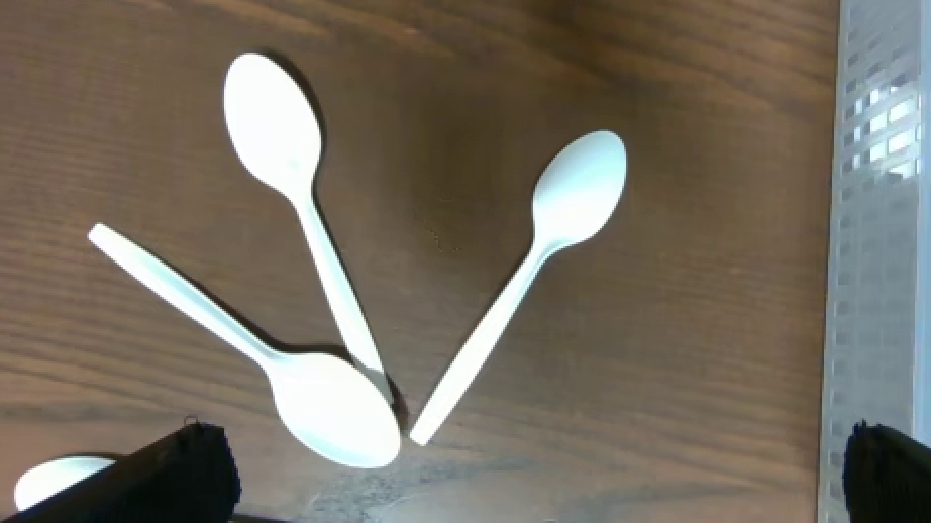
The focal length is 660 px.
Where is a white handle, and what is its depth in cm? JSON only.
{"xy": [160, 279], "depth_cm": 29.0}
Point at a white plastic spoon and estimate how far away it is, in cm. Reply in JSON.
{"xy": [582, 178], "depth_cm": 31.2}
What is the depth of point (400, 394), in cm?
29.3
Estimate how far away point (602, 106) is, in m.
0.321
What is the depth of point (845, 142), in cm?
31.7
